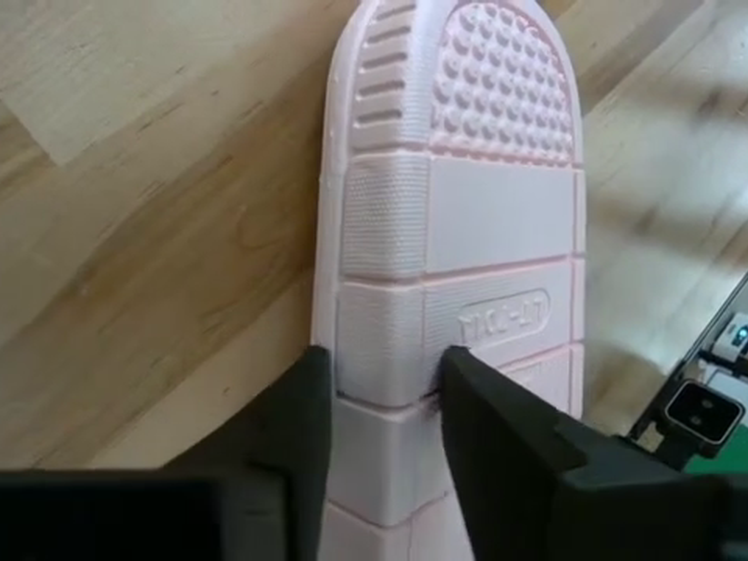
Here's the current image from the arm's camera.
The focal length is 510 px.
From the hand's current position, the sole-up pink slide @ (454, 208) is to the right.
To line up on the sole-up pink slide, the camera view shows the gripper should go up.
Along the camera's viewing axis, the sole-up pink slide is 0.109 m out.
